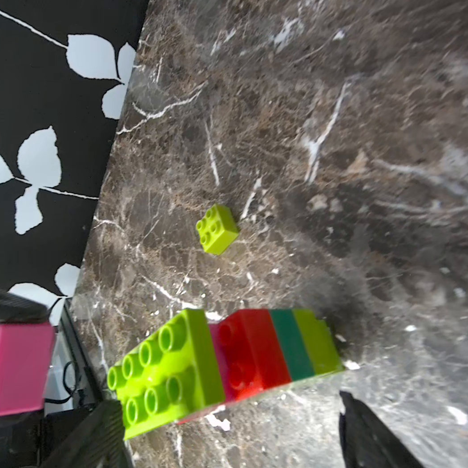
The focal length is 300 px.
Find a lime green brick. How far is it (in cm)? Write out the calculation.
Pixel: (165, 382)
Edges: (149, 336), (180, 418)
Apparent span = √((180 - 149)² + (418 - 336)²) = 88 px
True span ≈ 3.3 cm
Distance = focal length × true span / apparent span = 300 × 3.3 / 88 = 11.2 cm
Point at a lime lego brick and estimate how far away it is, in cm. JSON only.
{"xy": [316, 336], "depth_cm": 17.4}
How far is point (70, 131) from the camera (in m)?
0.58
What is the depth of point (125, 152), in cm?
52.9
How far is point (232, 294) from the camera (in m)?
0.27
